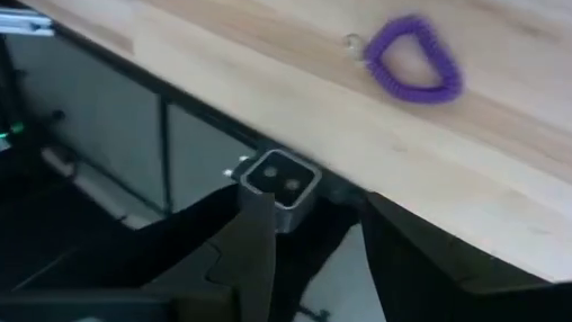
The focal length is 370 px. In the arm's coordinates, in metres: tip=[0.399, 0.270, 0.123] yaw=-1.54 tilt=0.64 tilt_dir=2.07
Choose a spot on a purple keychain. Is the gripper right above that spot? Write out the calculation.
Purple keychain: at (414, 59)
Going straight down, the gripper lands at: (443, 70)
Error right in the image ≈ -0.016 m
Error up in the image ≈ 0.002 m
Image right, in the arm's axes = (cos(yaw), sin(yaw)) = (cos(-1.54), sin(-1.54)) = (0.031, -1.000)
Image up, in the arm's axes = (-sin(yaw), cos(yaw)) = (1.000, 0.031)
Move = error right × image right + error up × image up = -0.016 × (0.031, -1.000) + 0.002 × (1.000, 0.031) = (0.002, 0.016) m
Target = tip + move = (0.399, 0.270) + (0.002, 0.016) = (0.401, 0.286) m
Distance to move = √(0.002² + 0.016²) = 0.016 m
Lined up (within 0.02 m)? 0.016 < 0.02, so yes
